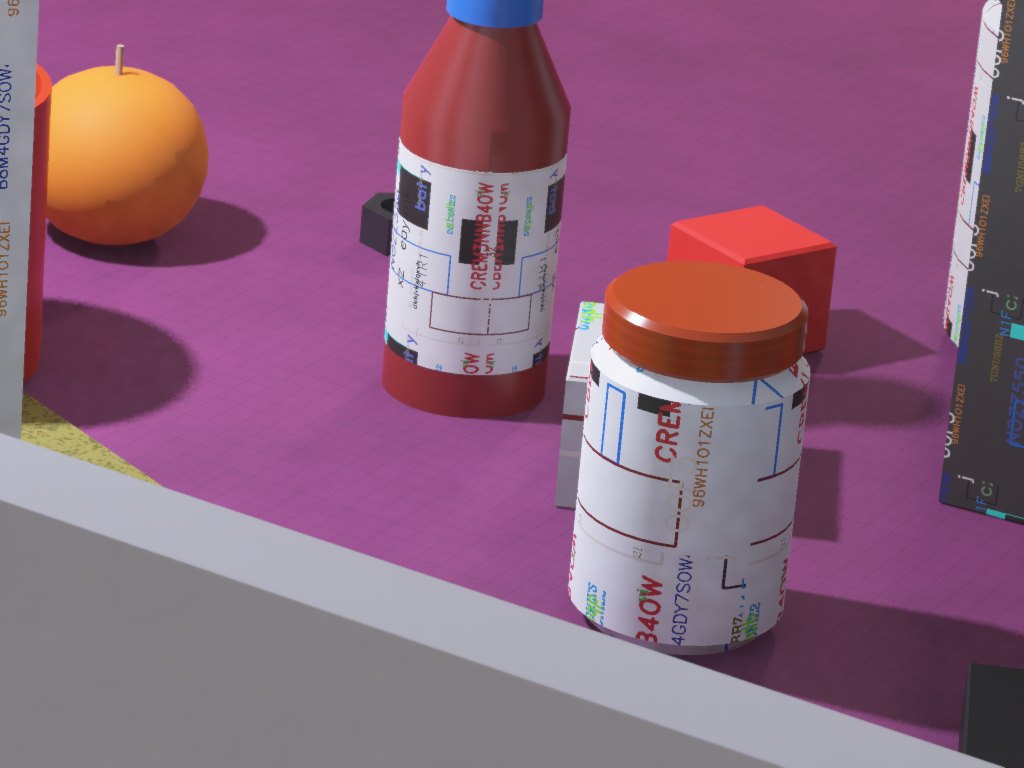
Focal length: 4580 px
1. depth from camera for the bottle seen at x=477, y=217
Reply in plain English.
Approximately 1.42 m.
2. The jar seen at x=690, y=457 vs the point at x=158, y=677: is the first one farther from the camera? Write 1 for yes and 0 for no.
1
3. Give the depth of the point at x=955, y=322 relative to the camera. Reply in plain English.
It's about 1.52 m away.
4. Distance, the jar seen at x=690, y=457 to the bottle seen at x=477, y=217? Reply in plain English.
The distance is about 0.17 m.
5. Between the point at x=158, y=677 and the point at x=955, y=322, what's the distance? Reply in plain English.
About 0.86 m.
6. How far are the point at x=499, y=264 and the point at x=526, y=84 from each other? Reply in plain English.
They're about 0.06 m apart.
